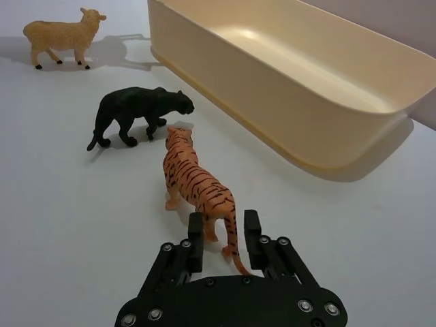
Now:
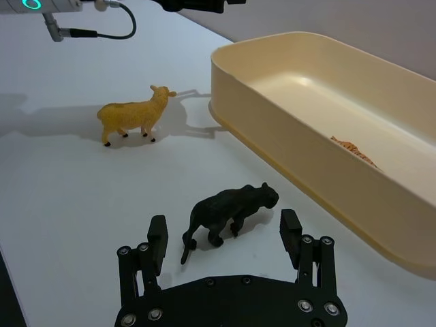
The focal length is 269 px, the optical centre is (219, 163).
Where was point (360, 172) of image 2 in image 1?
[263, 76]
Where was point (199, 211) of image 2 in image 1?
[104, 101]
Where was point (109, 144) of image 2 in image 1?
[40, 66]
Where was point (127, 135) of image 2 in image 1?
[61, 61]
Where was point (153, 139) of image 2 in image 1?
[87, 67]
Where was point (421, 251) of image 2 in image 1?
[318, 151]
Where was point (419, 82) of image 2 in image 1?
[347, 28]
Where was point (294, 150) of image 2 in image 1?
[216, 71]
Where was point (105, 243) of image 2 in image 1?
[18, 140]
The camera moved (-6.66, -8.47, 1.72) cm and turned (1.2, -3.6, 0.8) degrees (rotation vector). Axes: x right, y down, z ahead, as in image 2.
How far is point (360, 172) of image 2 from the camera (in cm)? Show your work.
Match in image 1: (263, 76)
Lens distortion: small
Corrected for the turn = (263, 76) rotated by (-1.2, 3.6, -0.8) degrees = (279, 80)
Parallax in y = 80 - 172 = -92 px
Pixels from centre = 80 - 163 = -83 px
Depth = (focal length × move down - pixels from centre × move ahead) / parallax = (269 × (-8.47) - (-83) × 1.72) / (-92) = (-2278.43 - (-142.76)) / (-92) = -2135.67 / (-92) = 23.2 cm
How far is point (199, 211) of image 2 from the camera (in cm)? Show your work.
Match in image 1: (104, 101)
Lens distortion: small
Corrected for the turn = (104, 101) rotated by (-1.2, 3.6, -0.8) degrees = (123, 110)
Parallax in y = 110 - 211 = -101 px
Pixels from centre = 110 - 163 = -53 px
Depth = (focal length × move down - pixels from centre × move ahead) / parallax = (269 × (-8.47) - (-53) × 1.72) / (-101) = (-2278.43 - (-91.16)) / (-101) = -2187.27 / (-101) = 21.7 cm
